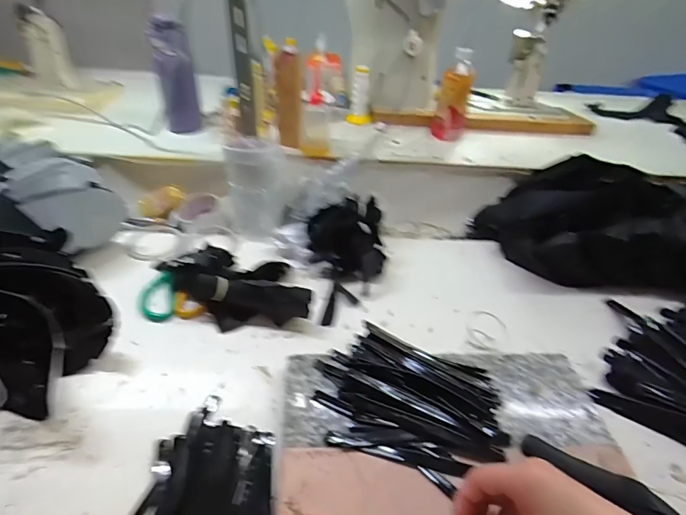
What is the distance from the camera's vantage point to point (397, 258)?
2.428ft

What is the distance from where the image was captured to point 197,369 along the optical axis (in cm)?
54.2

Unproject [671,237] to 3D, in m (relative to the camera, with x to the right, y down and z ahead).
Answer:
(0.507, -0.030, 0.642)

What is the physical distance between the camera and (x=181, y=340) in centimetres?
57.6

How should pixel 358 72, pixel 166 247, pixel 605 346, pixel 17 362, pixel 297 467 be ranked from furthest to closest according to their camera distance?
1. pixel 358 72
2. pixel 166 247
3. pixel 605 346
4. pixel 17 362
5. pixel 297 467

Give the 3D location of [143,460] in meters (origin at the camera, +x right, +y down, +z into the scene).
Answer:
(-0.219, 0.223, 0.449)

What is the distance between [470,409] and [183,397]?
34.5cm

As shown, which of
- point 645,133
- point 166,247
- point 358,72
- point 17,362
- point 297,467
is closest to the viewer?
point 297,467

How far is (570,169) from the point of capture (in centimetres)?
77.7

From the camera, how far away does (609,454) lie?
1.528ft

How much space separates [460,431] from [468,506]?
0.448 ft

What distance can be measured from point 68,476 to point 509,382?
515mm

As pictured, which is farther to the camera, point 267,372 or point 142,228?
point 142,228

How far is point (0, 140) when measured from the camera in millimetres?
734

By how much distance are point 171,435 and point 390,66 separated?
0.864m

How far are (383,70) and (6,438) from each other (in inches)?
37.04

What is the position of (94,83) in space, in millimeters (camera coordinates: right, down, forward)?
(-646, -452, 1063)

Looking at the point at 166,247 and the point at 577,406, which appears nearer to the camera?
the point at 577,406

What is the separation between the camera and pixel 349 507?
0.406 m

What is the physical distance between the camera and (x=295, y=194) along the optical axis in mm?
744

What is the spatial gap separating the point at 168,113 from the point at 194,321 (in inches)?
20.93

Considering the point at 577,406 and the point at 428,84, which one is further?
the point at 428,84

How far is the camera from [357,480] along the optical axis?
0.425 m
